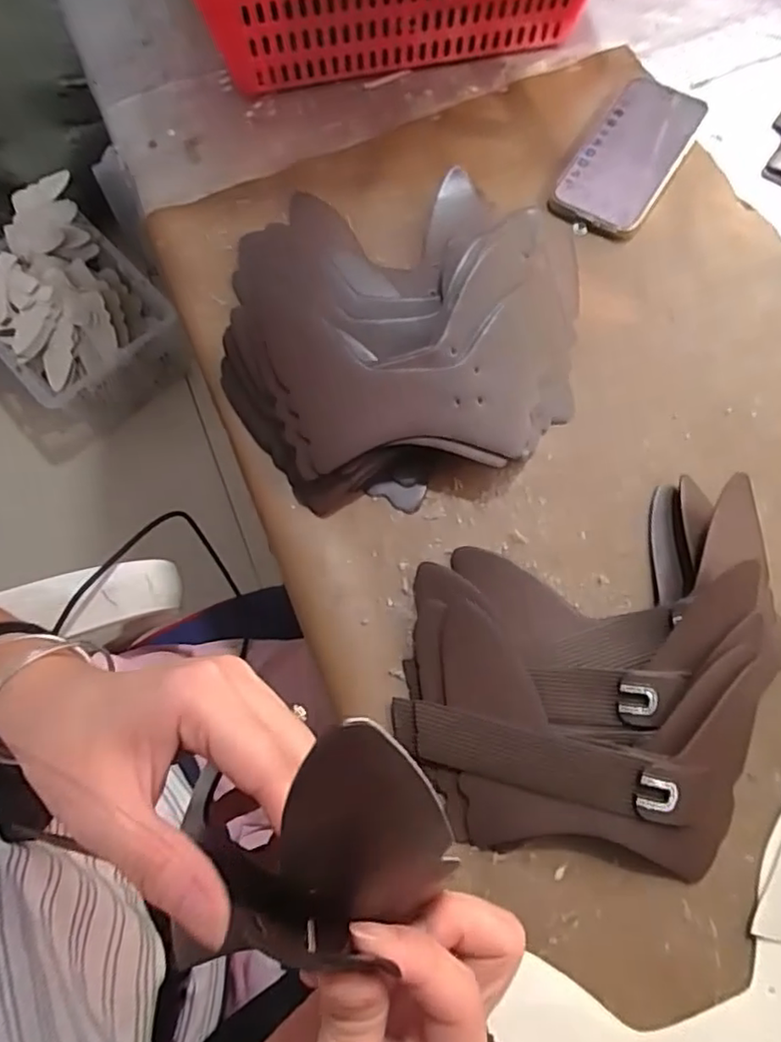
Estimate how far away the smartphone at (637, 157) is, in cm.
51.2
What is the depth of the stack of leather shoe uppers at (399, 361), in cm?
44.1
